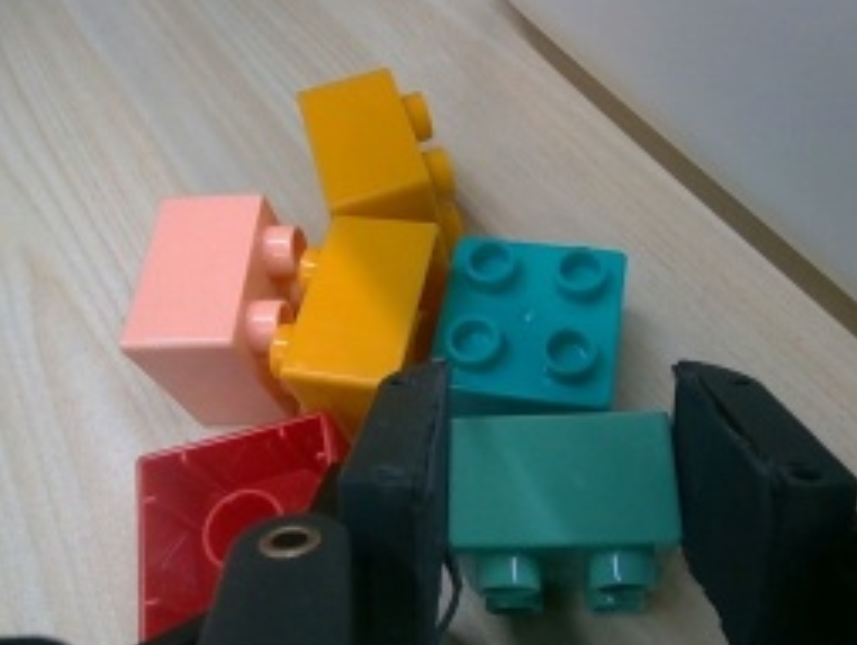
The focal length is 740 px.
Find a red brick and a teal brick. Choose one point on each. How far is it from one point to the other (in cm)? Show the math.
Red brick: at (214, 514), depth ≈ 11.2 cm
Teal brick: at (534, 325), depth ≈ 12.6 cm
Offset in the image plane ≈ 5.8 cm
Depth offset = 12.6 − 11.2 = 1.4 cm
Straight-line distance = √(offset in the image plane² + depth offset²) = √(5.8² + 1.4²) = 6.0 cm
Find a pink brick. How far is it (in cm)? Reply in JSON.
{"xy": [207, 305], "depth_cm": 11.9}
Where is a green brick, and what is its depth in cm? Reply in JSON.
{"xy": [561, 484], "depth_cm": 8.6}
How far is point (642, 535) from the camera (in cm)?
8.2
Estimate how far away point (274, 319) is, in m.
0.120
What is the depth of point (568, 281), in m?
0.129
